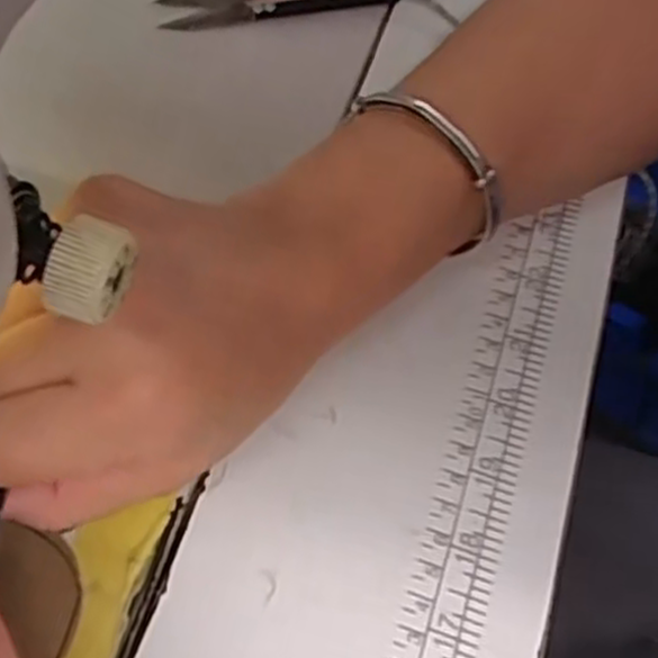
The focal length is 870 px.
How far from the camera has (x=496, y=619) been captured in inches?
10.70

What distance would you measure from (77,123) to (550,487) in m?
0.216

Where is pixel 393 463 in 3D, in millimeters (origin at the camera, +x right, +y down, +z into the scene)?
(20, 43, 289)

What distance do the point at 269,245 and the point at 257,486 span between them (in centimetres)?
8.0

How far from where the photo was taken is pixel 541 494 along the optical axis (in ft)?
0.949

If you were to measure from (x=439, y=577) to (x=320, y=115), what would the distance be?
0.186 meters

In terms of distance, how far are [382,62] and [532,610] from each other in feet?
0.750

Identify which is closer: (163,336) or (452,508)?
(163,336)

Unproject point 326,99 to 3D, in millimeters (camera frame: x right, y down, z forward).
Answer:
(-1, -97, 361)

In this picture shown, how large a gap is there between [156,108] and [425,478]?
173 millimetres

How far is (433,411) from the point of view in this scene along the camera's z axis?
0.297 m

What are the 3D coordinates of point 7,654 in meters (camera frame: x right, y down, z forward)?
(-0.077, 0.077, 0.209)

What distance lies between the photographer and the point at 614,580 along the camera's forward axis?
44.5 centimetres

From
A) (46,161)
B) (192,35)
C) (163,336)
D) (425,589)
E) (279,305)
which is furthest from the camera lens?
(192,35)

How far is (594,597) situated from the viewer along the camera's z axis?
17.44 inches

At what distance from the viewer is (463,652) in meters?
0.267

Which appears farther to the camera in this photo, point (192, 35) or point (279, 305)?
point (192, 35)

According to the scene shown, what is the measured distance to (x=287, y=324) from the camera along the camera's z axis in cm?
24.5

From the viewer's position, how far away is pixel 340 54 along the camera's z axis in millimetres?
367

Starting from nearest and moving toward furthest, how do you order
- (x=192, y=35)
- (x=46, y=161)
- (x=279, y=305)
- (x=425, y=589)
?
1. (x=279, y=305)
2. (x=425, y=589)
3. (x=46, y=161)
4. (x=192, y=35)

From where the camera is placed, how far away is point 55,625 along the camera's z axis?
25.0 centimetres

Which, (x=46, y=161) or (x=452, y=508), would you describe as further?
(x=46, y=161)

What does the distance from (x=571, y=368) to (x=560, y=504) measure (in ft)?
0.157
